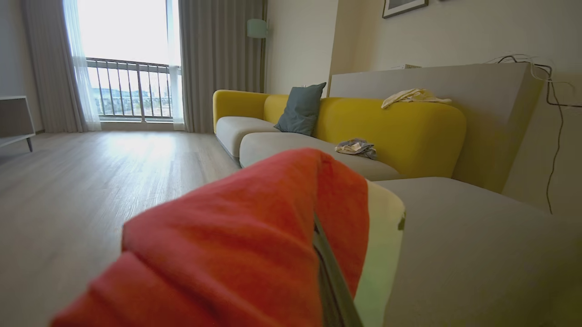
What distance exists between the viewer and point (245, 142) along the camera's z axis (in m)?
1.663

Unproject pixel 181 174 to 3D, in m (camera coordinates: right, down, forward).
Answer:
(-0.830, 0.079, 1.702)

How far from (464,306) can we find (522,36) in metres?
1.462

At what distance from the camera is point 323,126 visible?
169.7 centimetres

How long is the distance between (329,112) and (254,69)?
92.99 inches

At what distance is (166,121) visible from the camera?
10.832 feet

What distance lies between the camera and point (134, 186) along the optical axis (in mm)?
1431

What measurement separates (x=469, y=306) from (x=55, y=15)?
403.2 cm

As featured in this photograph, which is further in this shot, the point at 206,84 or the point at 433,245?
the point at 206,84

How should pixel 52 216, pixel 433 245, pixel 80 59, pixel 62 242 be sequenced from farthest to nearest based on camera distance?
pixel 80 59
pixel 52 216
pixel 62 242
pixel 433 245

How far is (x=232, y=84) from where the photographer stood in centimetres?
344.8

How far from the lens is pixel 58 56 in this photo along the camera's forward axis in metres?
2.472

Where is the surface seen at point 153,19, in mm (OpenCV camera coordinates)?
(-1832, -1928, 2927)

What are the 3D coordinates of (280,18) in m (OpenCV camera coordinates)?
(-0.142, -1.968, 3.020)

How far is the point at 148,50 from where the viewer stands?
3.013 meters

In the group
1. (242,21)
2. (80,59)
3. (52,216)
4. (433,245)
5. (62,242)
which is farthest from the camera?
(242,21)

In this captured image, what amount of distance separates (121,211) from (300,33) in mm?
2448

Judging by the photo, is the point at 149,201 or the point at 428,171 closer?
the point at 428,171

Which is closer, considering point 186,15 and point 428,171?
point 428,171

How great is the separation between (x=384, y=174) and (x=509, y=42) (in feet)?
3.299

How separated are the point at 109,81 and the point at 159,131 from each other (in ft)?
2.868

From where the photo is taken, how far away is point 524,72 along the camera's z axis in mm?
908

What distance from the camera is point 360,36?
6.881ft
